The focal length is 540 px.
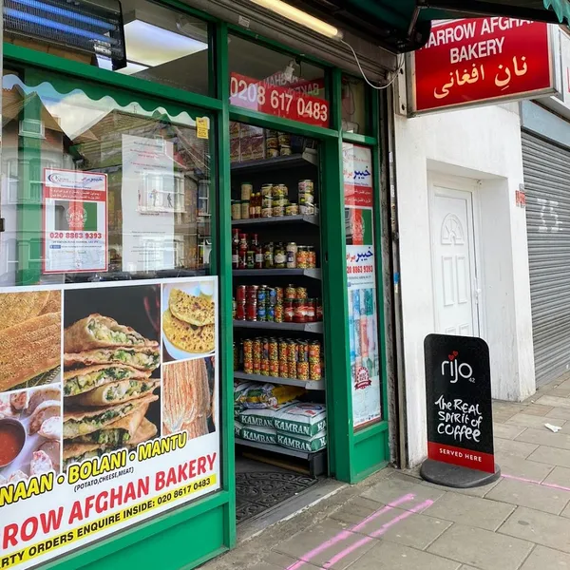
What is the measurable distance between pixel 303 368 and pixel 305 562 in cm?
154

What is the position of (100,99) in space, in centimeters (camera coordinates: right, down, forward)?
(-92, -93, 267)

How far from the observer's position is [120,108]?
2766 mm

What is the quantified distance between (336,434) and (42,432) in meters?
2.39

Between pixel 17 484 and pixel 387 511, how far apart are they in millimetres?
2391

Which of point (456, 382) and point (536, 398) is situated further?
point (536, 398)

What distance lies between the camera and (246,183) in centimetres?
474

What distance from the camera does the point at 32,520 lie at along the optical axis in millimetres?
2336

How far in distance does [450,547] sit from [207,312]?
6.55 ft

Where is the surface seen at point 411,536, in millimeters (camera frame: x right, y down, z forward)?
(781, 1548, 3297)

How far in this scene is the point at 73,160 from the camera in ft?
8.46

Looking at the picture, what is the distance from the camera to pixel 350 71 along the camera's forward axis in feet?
13.7

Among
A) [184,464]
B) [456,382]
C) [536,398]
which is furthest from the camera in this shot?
[536,398]

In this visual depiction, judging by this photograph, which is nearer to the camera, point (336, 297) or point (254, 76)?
point (254, 76)

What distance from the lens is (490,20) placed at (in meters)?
4.27

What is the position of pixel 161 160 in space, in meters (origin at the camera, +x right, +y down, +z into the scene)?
(-0.69, -0.70, 2.98)

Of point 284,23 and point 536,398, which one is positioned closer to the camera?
point 284,23

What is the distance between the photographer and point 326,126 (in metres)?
4.04

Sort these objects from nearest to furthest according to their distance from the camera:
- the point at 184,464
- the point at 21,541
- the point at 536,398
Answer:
the point at 21,541
the point at 184,464
the point at 536,398

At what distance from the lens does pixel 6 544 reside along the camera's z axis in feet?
7.38

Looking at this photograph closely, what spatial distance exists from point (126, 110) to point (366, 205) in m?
2.25

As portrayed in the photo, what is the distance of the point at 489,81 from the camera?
422 centimetres

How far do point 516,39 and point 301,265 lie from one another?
7.84 feet
